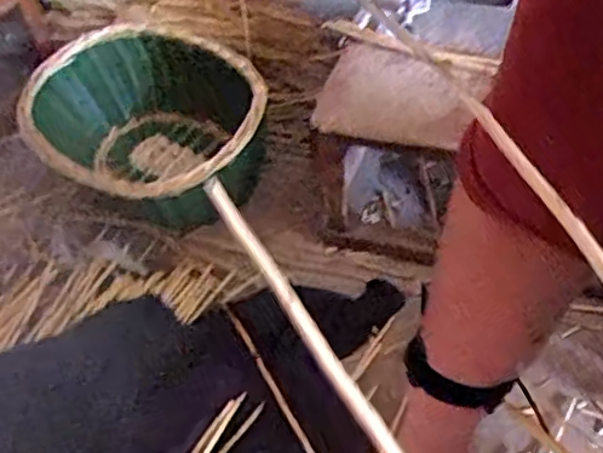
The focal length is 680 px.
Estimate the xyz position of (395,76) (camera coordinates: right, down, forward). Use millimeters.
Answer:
(130, -208, 929)

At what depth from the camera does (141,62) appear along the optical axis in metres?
1.22

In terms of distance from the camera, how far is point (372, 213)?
3.629ft

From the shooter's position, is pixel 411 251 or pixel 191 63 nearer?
pixel 411 251

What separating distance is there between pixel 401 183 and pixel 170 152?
1.384ft

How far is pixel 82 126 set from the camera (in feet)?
4.19

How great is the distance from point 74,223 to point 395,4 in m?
0.65

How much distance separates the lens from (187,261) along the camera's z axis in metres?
1.07

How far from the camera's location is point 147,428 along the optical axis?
800mm

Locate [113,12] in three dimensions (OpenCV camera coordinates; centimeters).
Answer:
(-37.5, -42.8, 138.4)

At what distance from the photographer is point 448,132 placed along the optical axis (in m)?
0.79

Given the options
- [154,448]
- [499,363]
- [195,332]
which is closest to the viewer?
[499,363]

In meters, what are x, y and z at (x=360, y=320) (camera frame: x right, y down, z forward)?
(0.082, 0.131, 0.945)

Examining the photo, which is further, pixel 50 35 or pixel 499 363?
pixel 50 35

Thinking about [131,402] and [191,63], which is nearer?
[131,402]

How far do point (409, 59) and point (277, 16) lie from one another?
36.6 centimetres

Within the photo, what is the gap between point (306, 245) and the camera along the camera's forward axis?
1055 mm

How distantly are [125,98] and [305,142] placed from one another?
34.0 centimetres

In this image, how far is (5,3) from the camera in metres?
1.15

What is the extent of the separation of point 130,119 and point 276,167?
30.5 cm

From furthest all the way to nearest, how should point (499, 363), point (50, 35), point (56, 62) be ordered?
point (50, 35) > point (56, 62) > point (499, 363)

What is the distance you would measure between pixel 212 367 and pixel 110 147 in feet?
2.10

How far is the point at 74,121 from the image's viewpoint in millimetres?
1259
